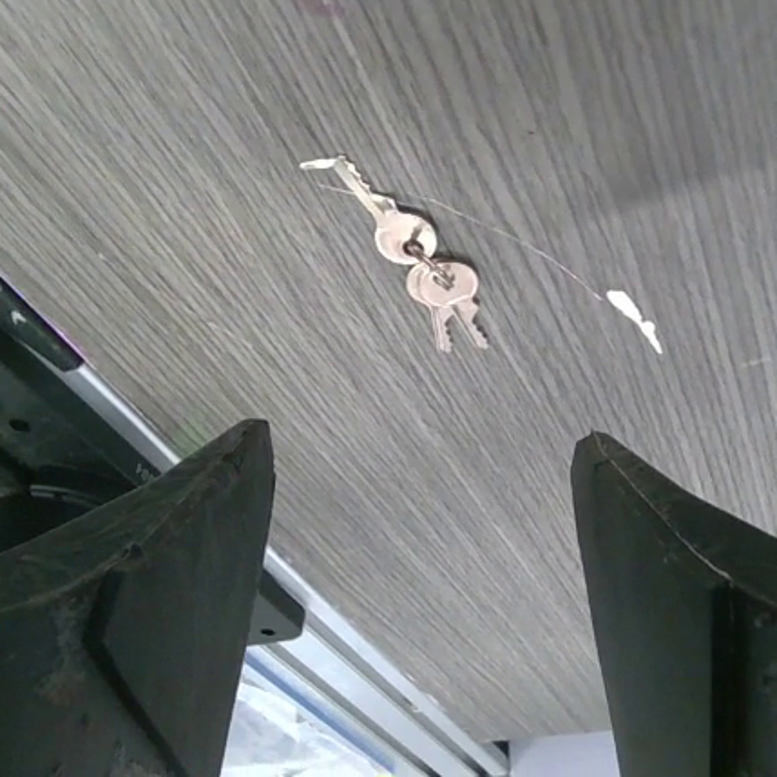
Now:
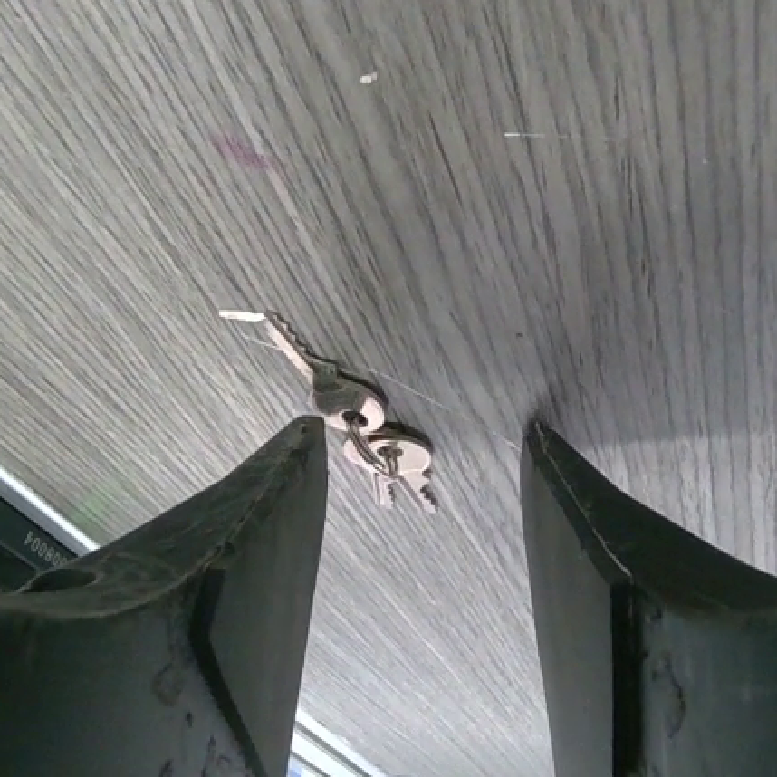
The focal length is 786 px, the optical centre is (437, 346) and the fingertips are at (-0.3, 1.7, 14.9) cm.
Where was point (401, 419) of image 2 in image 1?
[449, 246]
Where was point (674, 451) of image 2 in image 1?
[669, 228]
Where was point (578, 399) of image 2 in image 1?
[585, 188]
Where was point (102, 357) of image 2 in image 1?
[206, 237]
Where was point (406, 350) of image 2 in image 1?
[447, 170]
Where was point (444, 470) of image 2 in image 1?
[489, 296]
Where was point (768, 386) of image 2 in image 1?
[727, 142]
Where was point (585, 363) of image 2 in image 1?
[585, 150]
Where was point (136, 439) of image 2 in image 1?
[233, 326]
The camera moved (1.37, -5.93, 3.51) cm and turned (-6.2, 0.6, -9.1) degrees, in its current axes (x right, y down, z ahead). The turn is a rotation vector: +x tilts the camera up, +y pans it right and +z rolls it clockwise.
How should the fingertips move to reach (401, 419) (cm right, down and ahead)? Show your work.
Match in image 1: (449, 246)
Lens distortion: small
Corrected for the turn = (449, 246) rotated by (6.2, -0.6, 9.1) degrees = (464, 161)
Disparity in y = 161 - 419 = -258 px
Pixels from centre = 161 - 346 = -185 px
Depth = (focal length * move down - pixels from centre * move ahead) / disparity = (786 * (-5.93) - (-185) * 3.51) / (-258) = (-4660.98 - (-649.35)) / (-258) = -4011.63 / (-258) = 15.5 cm
Right of the camera = (x - centre x) * depth / focal length = (401 - 437) * 15.5 / 786 = -0.7 cm
Down from the camera = (y - centre y) * depth / focal length = (419 - 346) * 15.5 / 786 = 1.4 cm
From the fingertips = (right, down, depth) - fingertips = (-0.7, 1.4, 15.5) - (-0.3, 1.7, 14.9) = (-0.4, -0.3, 0.6) cm
Between the fingers? maybe
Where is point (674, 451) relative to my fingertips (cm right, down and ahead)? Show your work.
Match in image 1: (669, 228)
Lens distortion: small
Corrected for the turn = (669, 228) rotated by (6.2, -0.6, 9.1) degrees = (687, 179)
Disparity in y = 179 - 451 = -272 px
Pixels from centre = 179 - 346 = -167 px
Depth = (focal length * move down - pixels from centre * move ahead) / disparity = (786 * (-5.93) - (-167) * 3.51) / (-272) = (-4660.98 - (-586.17)) / (-272) = -4074.81 / (-272) = 15.0 cm
Right of the camera = (x - centre x) * depth / focal length = (674 - 437) * 15.0 / 786 = 4.5 cm
Down from the camera = (y - centre y) * depth / focal length = (451 - 346) * 15.0 / 786 = 2.0 cm
From the fingertips = (right, down, depth) - fingertips = (4.5, 2.0, 15.0) - (-0.3, 1.7, 14.9) = (4.8, 0.3, 0.1) cm
Between the fingers? maybe
